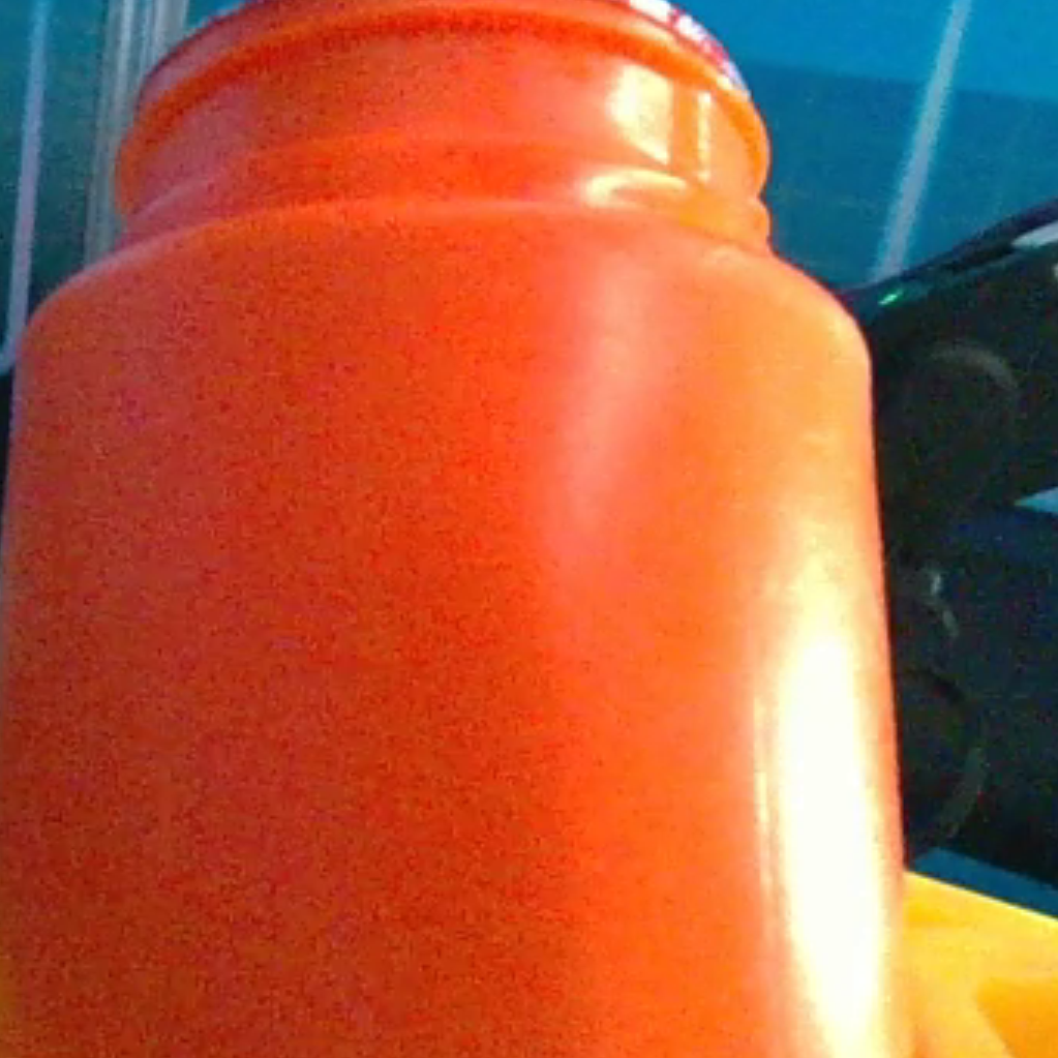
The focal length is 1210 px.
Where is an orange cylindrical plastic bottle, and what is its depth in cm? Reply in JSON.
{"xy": [439, 839], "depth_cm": 5.1}
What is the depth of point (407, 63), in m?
0.06
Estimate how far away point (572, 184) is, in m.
0.06
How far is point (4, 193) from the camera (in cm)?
76.9
